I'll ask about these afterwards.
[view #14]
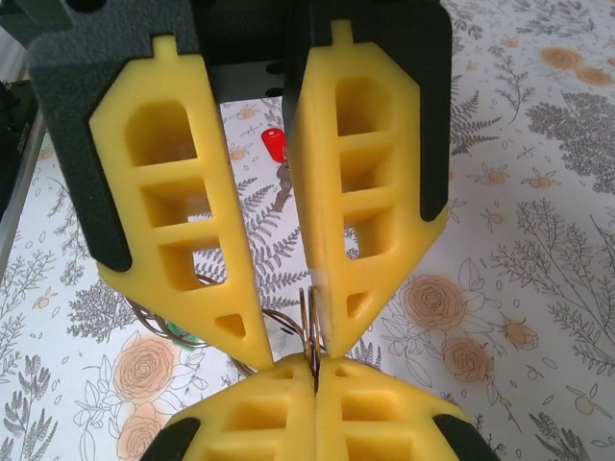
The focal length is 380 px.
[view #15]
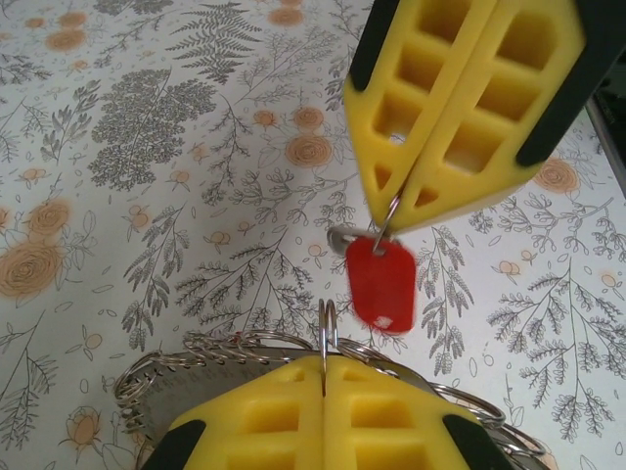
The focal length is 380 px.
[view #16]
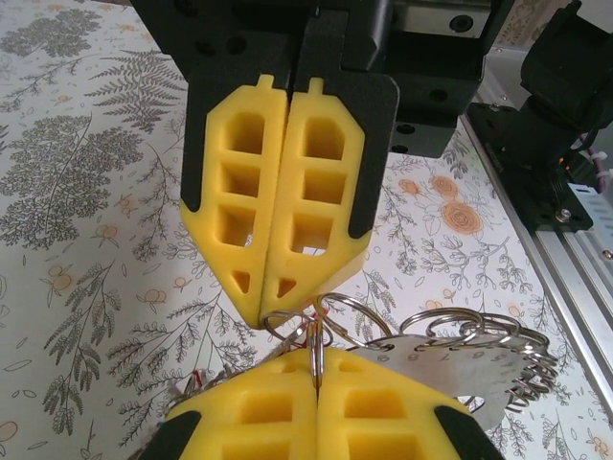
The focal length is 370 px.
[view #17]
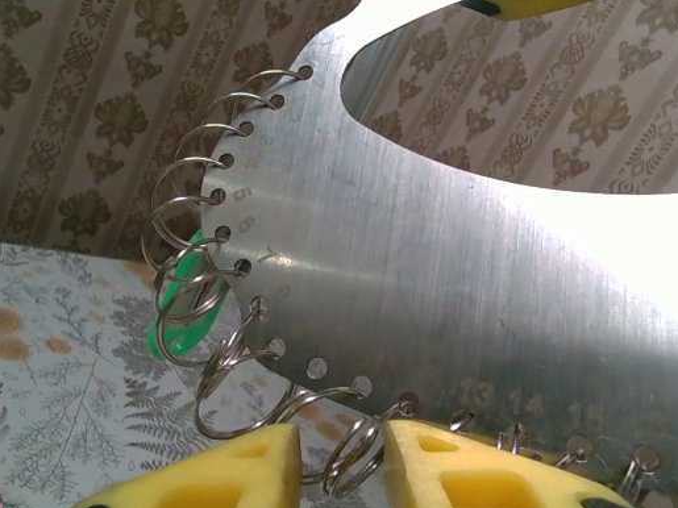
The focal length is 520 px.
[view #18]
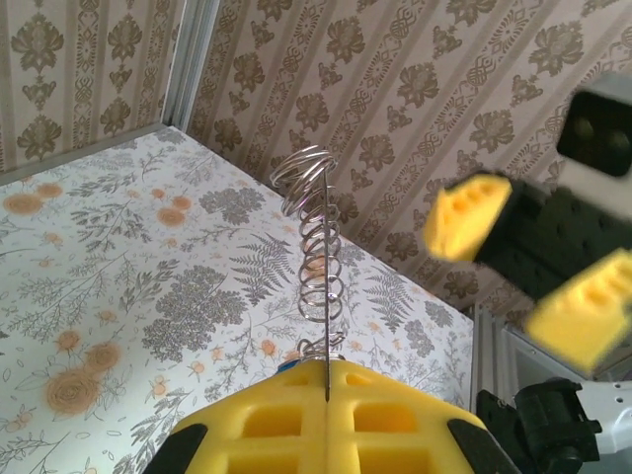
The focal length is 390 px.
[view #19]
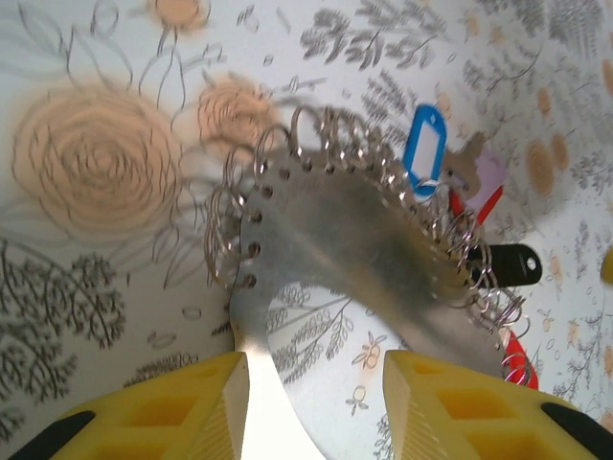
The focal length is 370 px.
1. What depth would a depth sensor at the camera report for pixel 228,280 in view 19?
11.3 cm
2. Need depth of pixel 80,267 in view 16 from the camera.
25.8 cm
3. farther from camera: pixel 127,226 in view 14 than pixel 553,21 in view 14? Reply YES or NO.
NO
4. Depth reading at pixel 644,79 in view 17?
55.7 cm
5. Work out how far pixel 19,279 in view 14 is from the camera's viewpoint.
28.6 cm
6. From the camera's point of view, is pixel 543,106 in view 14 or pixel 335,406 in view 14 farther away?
pixel 543,106 in view 14
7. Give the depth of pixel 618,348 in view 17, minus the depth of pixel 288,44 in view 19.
-5.2 cm
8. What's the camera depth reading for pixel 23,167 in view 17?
61.3 cm
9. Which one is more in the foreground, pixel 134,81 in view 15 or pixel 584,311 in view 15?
pixel 584,311 in view 15
